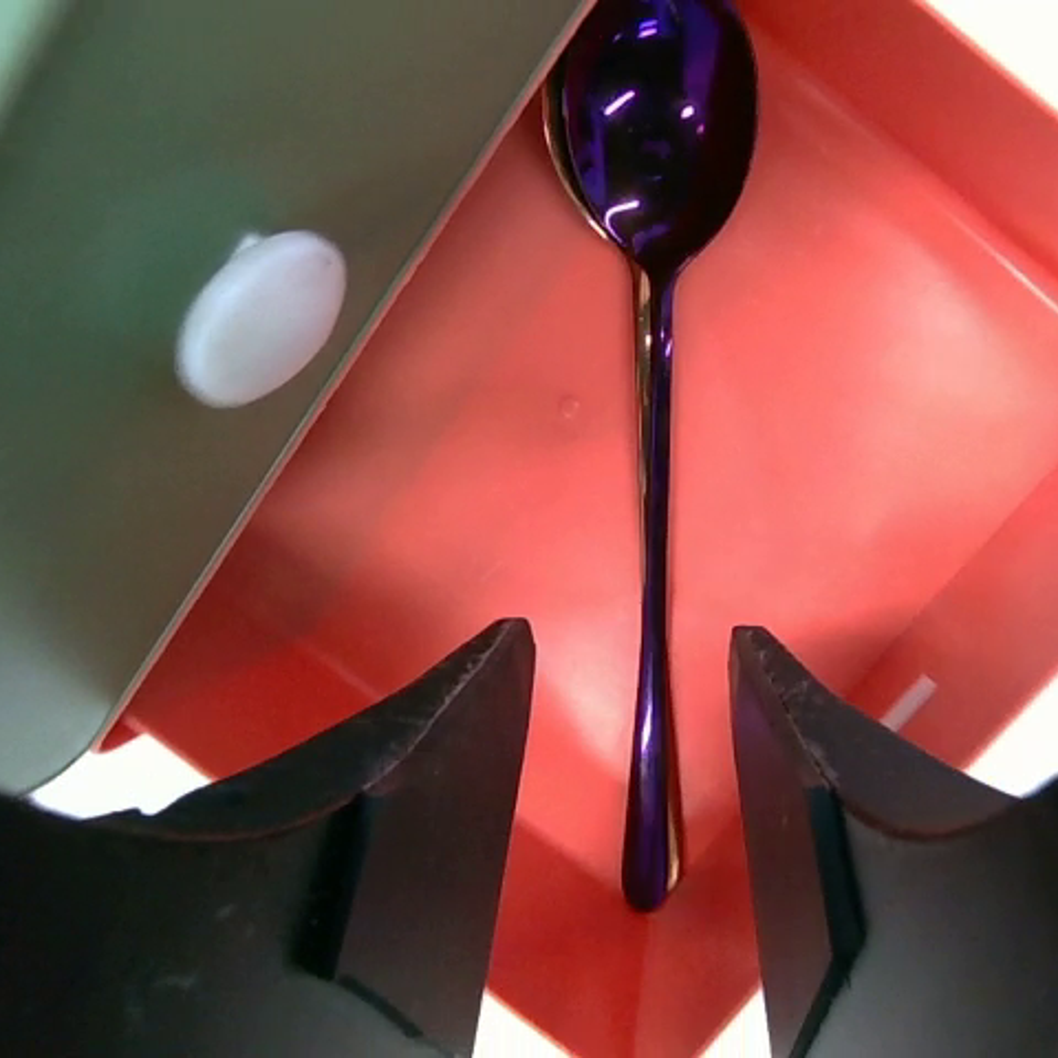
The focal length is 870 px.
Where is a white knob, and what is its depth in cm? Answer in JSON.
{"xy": [265, 309], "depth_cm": 9.0}
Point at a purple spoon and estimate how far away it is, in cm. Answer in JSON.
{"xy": [653, 87], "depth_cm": 16.9}
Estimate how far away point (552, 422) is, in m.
0.202
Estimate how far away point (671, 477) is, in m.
0.203
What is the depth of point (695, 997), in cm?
17.2
